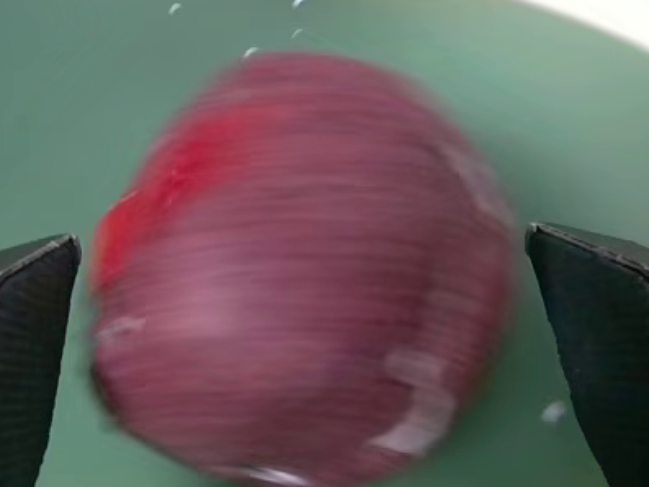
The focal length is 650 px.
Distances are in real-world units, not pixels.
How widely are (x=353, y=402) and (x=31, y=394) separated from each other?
40 mm

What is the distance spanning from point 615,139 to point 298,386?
0.295 feet

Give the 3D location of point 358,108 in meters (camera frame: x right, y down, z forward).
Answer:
(0.005, -0.019, 0.092)

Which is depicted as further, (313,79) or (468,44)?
(468,44)

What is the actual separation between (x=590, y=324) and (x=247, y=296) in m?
0.044

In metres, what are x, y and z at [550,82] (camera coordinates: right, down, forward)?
(0.049, -0.035, 0.146)

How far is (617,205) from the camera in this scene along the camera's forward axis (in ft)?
0.412

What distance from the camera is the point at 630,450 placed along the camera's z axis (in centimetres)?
8.0

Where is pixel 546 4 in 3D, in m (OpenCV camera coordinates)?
(0.053, -0.058, 0.160)

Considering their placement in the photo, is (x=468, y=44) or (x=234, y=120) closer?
(x=234, y=120)

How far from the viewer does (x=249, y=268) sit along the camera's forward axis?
81 mm

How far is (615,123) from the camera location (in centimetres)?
13.7

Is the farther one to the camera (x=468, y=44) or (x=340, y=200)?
(x=468, y=44)

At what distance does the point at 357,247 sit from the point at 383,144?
0.016 meters

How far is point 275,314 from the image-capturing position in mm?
79

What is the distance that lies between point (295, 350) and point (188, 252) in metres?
0.019

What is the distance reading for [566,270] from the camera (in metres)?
0.094

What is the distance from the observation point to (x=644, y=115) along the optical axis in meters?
0.136

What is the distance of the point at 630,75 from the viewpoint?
143 millimetres

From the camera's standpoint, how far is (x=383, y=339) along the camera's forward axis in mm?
80
